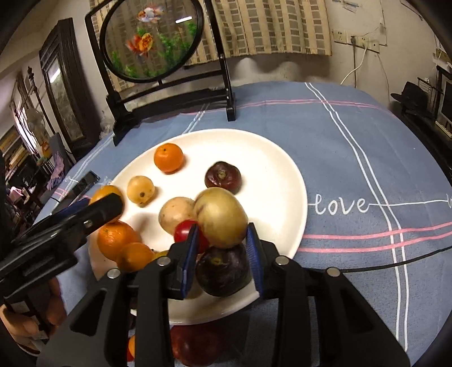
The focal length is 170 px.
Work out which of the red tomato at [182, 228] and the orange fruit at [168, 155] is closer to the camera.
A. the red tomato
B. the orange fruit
A
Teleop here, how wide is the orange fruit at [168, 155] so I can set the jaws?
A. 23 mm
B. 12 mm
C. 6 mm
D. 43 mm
D
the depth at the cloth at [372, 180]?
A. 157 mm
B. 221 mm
A
